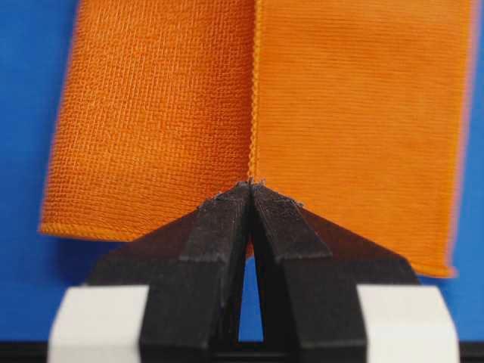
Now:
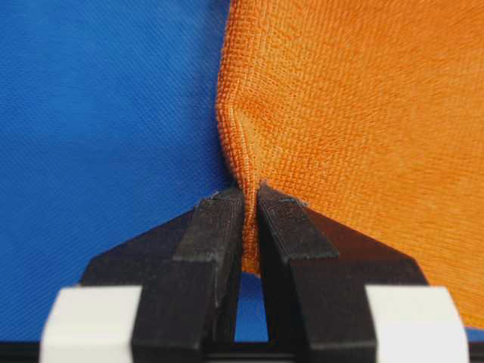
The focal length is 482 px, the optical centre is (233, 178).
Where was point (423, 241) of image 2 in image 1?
hidden
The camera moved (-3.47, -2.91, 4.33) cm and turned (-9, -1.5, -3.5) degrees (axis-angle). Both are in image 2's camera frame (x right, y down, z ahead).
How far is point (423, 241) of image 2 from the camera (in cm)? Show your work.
Match in image 1: hidden, so can't triangulate
Estimated depth ≈ 16.5 cm
